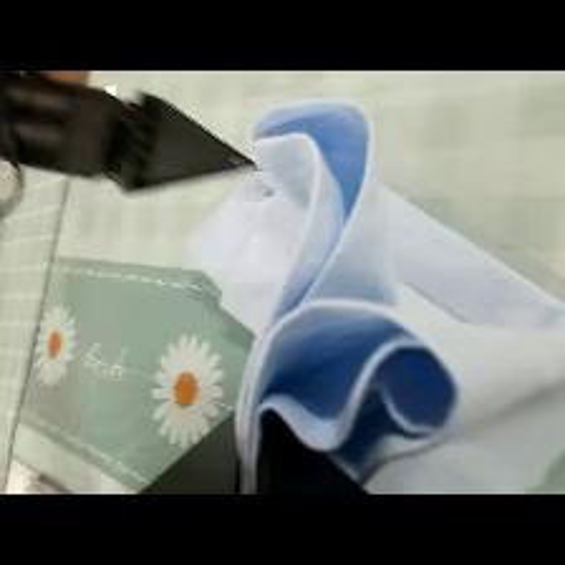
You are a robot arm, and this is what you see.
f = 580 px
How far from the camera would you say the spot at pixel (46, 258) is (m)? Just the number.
0.915
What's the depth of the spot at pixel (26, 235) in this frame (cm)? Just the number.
98.1
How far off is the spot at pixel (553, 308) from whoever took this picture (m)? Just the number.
0.379
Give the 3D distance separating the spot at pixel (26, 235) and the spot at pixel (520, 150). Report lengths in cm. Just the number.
80.4
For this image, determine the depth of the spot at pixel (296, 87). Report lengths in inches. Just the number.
22.9
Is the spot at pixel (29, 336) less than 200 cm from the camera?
Yes
